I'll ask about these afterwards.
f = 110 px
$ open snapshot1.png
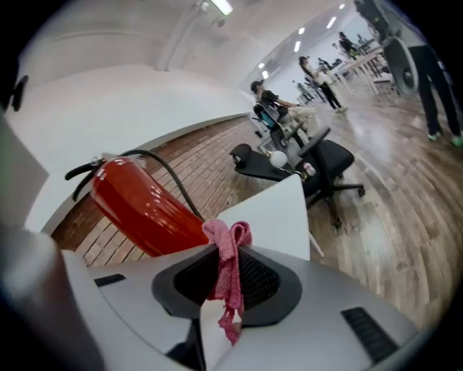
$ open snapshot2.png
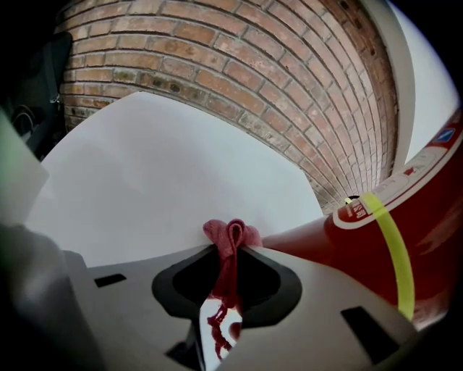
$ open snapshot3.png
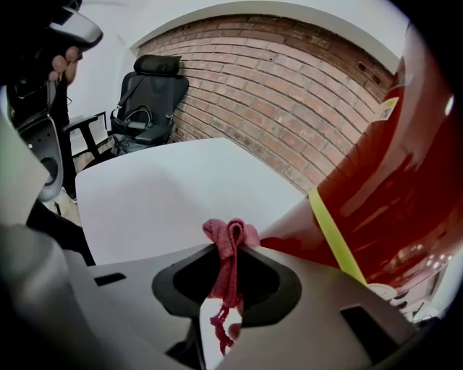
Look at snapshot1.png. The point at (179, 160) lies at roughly 827 mm from the camera.
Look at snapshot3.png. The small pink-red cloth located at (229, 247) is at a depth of 97 mm.
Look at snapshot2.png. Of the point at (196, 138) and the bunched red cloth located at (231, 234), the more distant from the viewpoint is the point at (196, 138).
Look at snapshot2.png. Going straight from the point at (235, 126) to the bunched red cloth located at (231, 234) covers 386 mm.
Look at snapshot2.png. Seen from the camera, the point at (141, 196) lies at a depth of 120 mm.
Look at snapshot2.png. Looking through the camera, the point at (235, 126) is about 368 mm away.
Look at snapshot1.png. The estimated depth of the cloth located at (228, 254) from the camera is 95 mm.
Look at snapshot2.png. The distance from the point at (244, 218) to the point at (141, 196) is 161 mm.
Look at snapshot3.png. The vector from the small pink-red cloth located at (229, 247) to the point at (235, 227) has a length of 20 mm.
